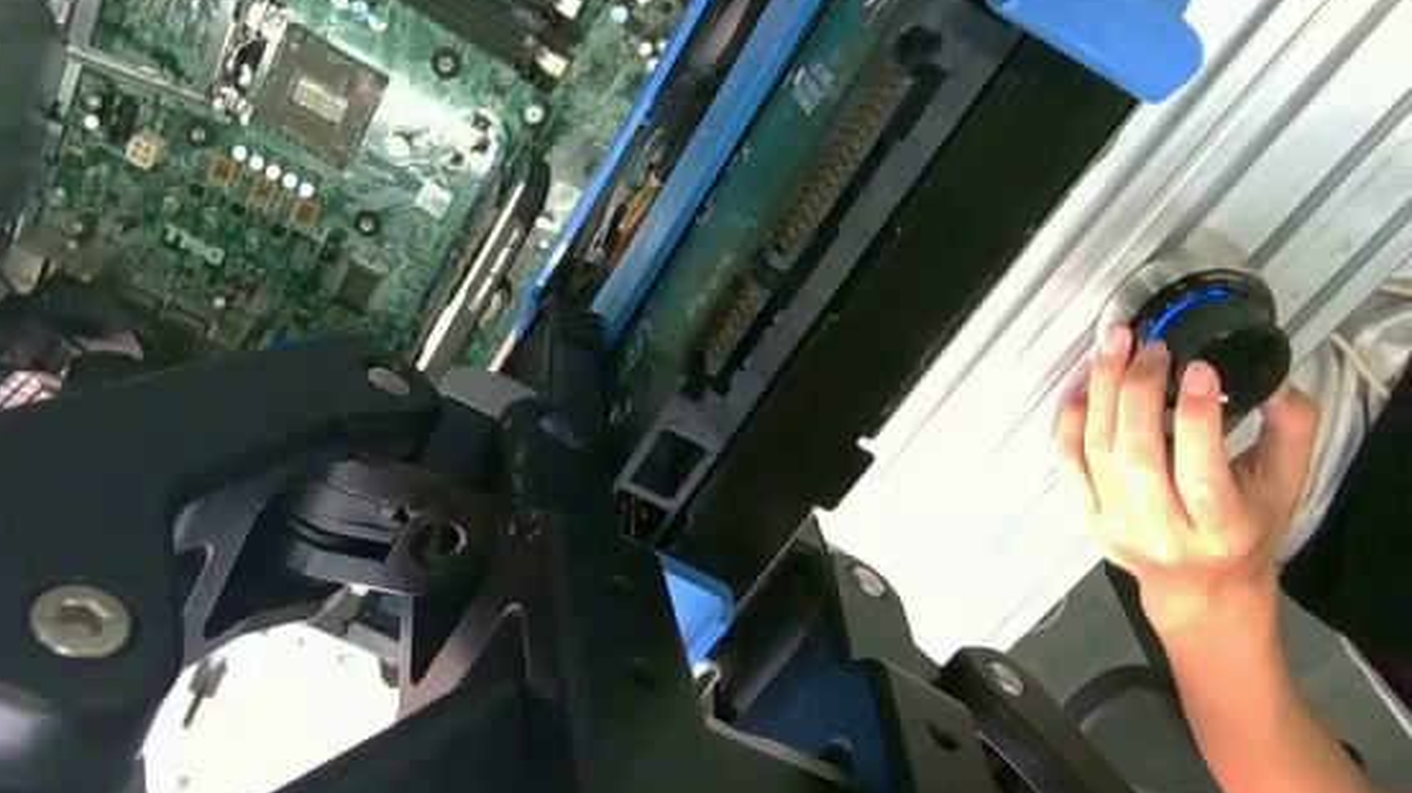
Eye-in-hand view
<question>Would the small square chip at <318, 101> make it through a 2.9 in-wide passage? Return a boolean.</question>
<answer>True</answer>
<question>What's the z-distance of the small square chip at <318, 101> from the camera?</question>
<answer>Roughly 399 mm</answer>
